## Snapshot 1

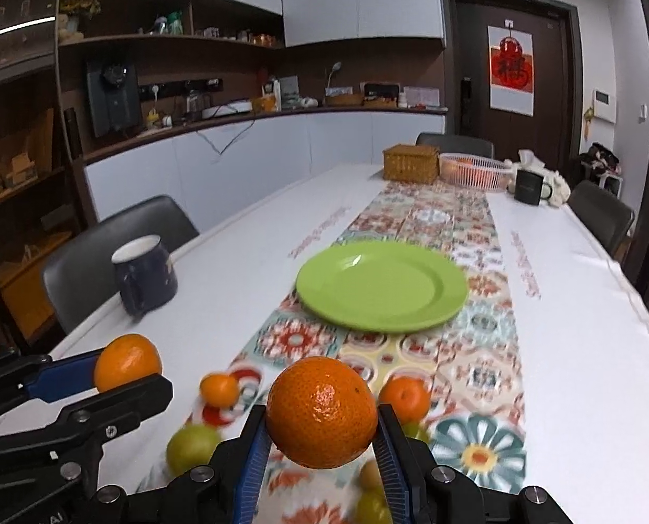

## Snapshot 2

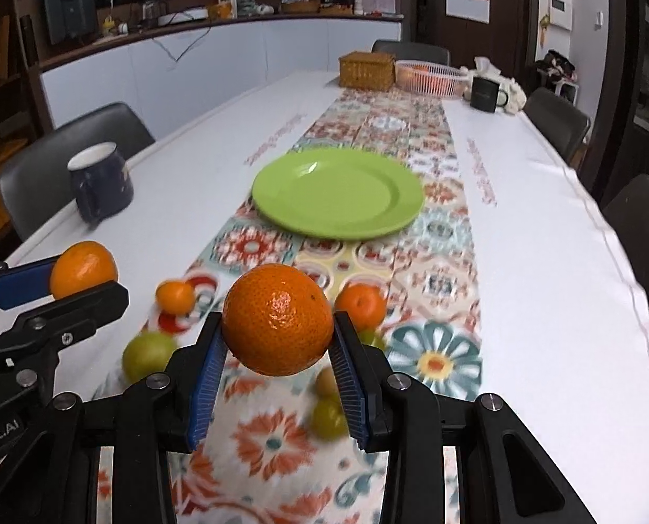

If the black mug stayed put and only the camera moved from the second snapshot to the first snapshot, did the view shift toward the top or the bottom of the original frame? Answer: the top
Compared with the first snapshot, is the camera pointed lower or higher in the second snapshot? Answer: lower
